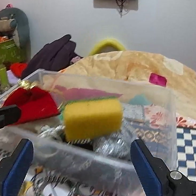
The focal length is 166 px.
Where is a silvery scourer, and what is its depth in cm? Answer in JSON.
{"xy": [112, 144], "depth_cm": 16.9}
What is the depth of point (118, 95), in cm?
28.2
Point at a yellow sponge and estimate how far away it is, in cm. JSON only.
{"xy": [92, 120], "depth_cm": 17.0}
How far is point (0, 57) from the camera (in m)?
1.46
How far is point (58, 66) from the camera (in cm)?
89.0
